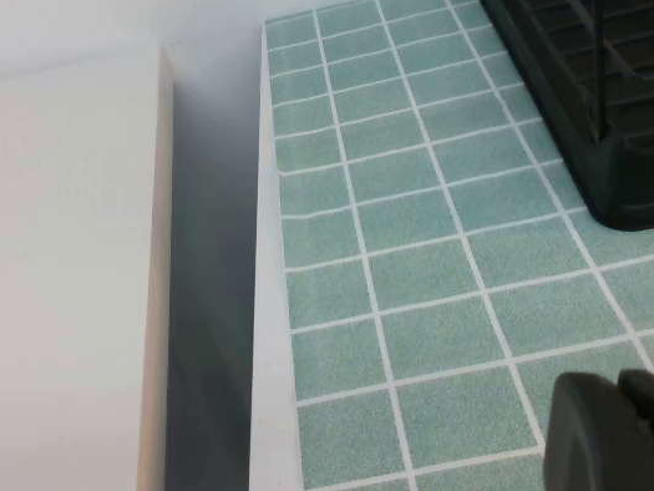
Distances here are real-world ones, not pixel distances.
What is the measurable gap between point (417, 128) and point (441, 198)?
0.236 ft

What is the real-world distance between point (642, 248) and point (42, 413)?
28.6 cm

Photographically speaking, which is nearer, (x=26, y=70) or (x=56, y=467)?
(x=56, y=467)

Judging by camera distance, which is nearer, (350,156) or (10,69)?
(350,156)

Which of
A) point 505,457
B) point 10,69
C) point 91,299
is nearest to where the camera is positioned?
point 505,457

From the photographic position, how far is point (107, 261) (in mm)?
440

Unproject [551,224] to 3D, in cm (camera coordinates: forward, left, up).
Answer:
(36.7, -10.8, 1.0)

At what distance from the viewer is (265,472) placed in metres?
0.29

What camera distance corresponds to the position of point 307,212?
412 millimetres

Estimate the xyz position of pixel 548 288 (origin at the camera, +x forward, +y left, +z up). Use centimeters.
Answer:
(33.6, -9.8, -1.9)

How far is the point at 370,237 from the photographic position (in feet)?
1.27

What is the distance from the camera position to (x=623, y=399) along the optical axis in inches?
4.05

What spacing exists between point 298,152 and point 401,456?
224mm

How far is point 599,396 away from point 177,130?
0.61 metres

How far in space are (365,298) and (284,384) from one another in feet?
0.19

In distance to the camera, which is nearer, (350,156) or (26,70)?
(350,156)

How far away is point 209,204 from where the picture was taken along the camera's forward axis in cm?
72.8

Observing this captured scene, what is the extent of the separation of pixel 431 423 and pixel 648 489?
0.22 meters

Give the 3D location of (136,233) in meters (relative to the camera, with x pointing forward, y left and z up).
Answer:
(0.456, 0.115, 0.007)

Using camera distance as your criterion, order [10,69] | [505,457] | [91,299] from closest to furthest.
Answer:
[505,457]
[91,299]
[10,69]

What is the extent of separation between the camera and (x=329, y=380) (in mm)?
321

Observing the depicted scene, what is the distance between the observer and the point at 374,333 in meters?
0.34

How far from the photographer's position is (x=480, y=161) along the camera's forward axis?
0.42m
